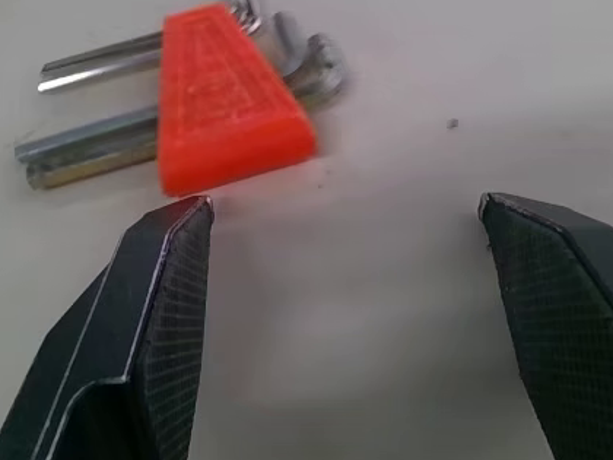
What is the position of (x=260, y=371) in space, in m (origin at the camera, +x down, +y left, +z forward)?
(0.022, 0.007, 0.093)

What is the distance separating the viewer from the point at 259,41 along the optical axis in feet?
0.41

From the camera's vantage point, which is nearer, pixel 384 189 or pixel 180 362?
pixel 180 362

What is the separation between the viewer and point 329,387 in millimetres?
91

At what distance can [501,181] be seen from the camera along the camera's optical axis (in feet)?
0.36

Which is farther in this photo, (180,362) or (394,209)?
(394,209)

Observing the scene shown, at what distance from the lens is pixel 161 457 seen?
2.56 inches

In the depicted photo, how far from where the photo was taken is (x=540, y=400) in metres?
0.08

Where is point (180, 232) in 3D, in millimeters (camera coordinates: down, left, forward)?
(0, 19, 87)

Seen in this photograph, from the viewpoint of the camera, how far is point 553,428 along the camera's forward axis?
79 mm

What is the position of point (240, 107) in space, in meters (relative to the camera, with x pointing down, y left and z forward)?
(-0.022, 0.012, 0.103)

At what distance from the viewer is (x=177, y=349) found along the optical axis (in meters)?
0.07

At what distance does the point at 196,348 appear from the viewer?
8.3 centimetres

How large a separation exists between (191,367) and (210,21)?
0.08 meters

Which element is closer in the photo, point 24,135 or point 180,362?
point 180,362

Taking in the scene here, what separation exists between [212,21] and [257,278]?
0.06m

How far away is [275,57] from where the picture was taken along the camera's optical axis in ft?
0.40

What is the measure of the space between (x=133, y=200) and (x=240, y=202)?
0.83 inches

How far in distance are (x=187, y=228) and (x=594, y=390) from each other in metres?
0.06

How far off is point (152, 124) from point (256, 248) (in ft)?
0.11
